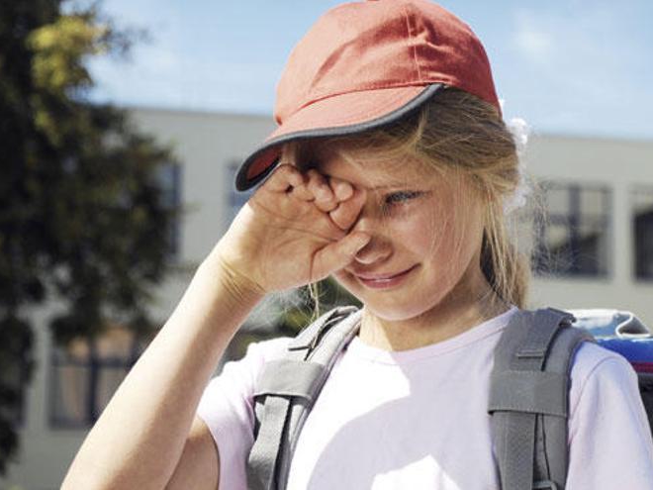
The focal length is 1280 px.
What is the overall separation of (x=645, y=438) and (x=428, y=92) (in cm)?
54

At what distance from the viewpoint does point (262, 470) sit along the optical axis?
6.14ft

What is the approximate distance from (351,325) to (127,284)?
13.2 meters

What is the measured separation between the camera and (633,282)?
2567cm

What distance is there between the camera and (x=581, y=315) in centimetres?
211

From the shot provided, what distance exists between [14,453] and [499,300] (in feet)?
46.2

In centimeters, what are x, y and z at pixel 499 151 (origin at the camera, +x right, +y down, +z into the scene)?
(25, -14, 187)

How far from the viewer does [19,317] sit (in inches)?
595

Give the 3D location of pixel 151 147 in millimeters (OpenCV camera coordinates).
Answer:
(-2117, -1188, 15663)

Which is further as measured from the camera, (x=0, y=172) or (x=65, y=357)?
(x=65, y=357)

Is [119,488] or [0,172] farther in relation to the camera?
[0,172]

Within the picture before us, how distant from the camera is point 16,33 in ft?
49.2

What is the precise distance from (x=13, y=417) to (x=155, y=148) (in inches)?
368

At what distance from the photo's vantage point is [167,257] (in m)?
15.5

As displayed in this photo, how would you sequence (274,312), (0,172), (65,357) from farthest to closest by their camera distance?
(65,357) > (0,172) > (274,312)

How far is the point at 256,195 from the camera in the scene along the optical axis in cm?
179

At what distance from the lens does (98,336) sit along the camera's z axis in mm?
15220

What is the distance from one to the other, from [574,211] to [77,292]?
13.2m

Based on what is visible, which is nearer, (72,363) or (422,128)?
(422,128)

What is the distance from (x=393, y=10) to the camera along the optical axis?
185 centimetres

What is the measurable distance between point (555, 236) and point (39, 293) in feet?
41.9

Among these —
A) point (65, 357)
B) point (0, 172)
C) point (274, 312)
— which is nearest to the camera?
point (274, 312)

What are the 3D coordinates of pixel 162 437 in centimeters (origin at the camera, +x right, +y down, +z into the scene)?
(-23, 26, 178)
